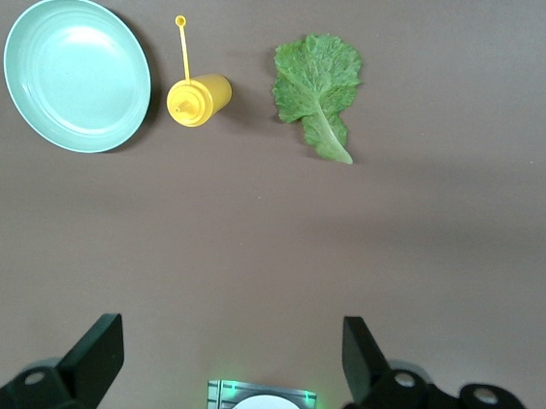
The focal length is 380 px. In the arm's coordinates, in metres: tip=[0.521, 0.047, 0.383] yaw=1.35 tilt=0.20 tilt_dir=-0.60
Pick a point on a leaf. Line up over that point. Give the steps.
Leaf: pixel (318, 66)
Where the gripper would land: (271, 150)
Offset right in the picture ≈ 0.061 m
Offset up in the picture ≈ 0.113 m
Picture right, in the arm's axes = (cos(yaw), sin(yaw)) = (cos(1.35), sin(1.35)) = (0.219, 0.976)
Picture up, in the arm's axes = (-sin(yaw), cos(yaw)) = (-0.976, 0.219)
Move = offset right × picture right + offset up × picture up = 0.061 × (0.219, 0.976) + 0.113 × (-0.976, 0.219) = (-0.097, 0.084) m
New position = tip + move = (0.521, 0.047) + (-0.097, 0.084) = (0.424, 0.131) m
Distance to move = √((-0.097)² + 0.084²) = 0.128 m
Lined up before moving (within 0.02 m)? 0.128 ≥ 0.02, so no
